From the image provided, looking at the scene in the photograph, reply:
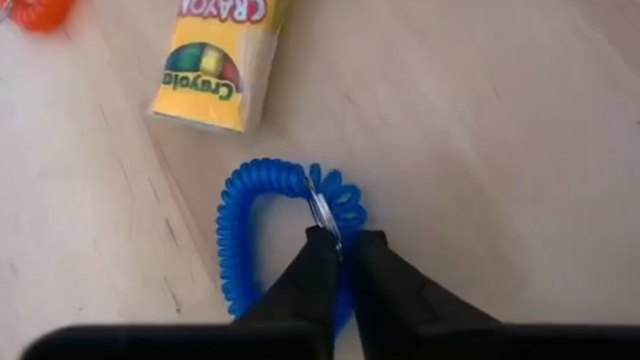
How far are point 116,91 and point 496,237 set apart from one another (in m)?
0.12

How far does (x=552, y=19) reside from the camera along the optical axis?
86 mm

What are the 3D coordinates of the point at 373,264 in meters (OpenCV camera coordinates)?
(0.011, 0.018, 0.082)

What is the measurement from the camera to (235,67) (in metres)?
0.10

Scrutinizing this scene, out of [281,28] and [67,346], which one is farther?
[281,28]

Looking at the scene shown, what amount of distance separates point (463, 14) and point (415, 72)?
1.7cm

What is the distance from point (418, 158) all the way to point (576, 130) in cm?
3.4

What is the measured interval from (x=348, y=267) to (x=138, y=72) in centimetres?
8.9

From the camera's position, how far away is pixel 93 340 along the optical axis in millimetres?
34

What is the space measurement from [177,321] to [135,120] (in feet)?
0.21

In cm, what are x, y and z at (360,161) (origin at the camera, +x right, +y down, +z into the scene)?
(1.0, -0.5, 9.8)

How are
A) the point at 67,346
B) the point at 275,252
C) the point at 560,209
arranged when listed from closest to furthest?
1. the point at 67,346
2. the point at 560,209
3. the point at 275,252

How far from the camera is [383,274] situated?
0.08 metres

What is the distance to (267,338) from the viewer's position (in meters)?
0.03

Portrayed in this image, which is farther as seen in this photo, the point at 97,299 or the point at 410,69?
the point at 97,299

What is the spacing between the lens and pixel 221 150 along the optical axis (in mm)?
111

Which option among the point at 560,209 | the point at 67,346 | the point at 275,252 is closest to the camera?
the point at 67,346

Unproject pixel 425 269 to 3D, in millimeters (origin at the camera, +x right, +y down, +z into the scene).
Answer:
(26, 22, 93)

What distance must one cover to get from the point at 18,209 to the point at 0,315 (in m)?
0.04

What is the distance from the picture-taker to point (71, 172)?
0.13 m

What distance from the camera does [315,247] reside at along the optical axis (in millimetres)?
92

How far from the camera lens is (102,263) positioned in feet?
0.41

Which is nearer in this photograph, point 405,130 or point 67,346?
point 67,346
